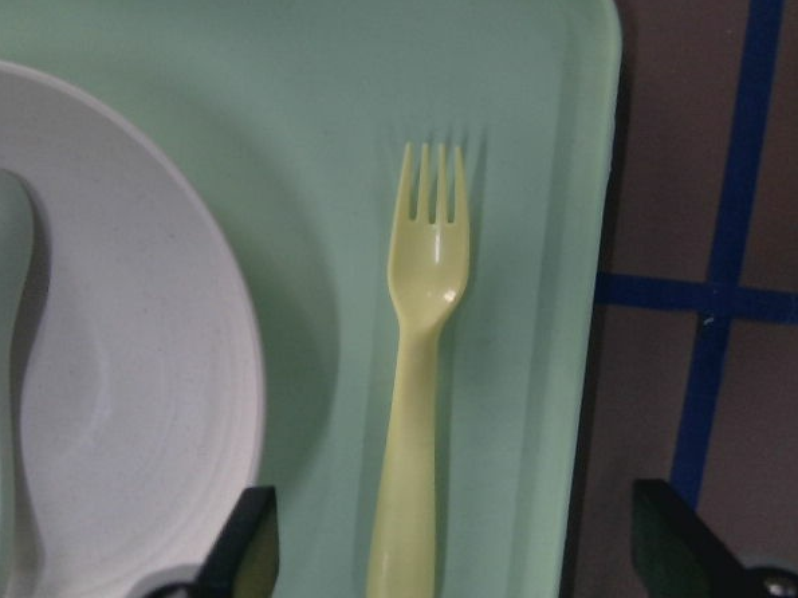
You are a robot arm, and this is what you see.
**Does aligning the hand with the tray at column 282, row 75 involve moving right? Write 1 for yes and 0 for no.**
0

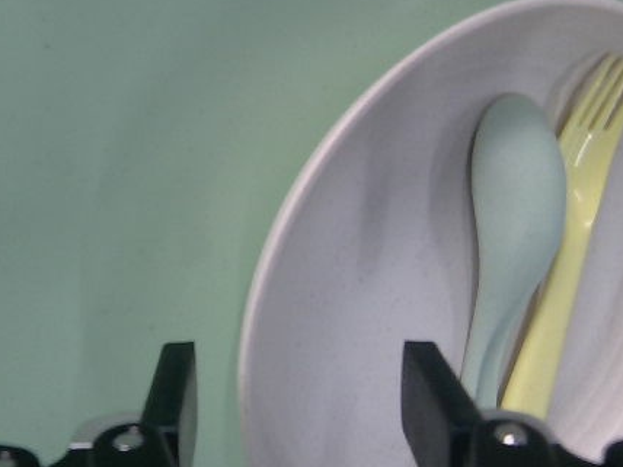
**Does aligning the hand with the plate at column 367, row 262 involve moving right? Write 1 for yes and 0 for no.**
1

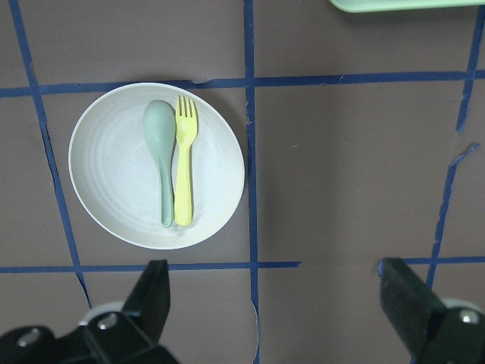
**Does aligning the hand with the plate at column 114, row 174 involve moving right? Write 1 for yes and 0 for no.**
0

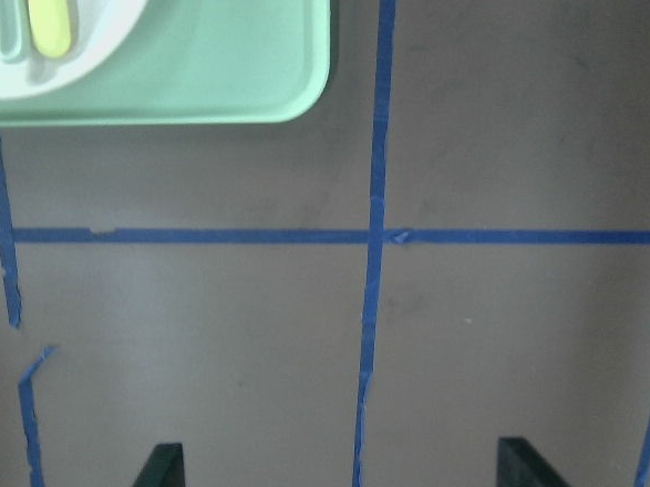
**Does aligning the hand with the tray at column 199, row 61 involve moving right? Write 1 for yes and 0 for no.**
0

